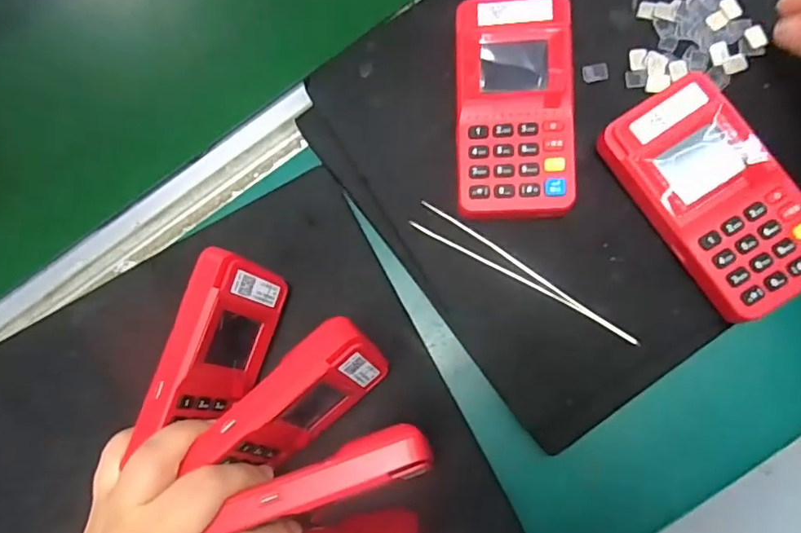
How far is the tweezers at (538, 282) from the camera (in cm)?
30.1
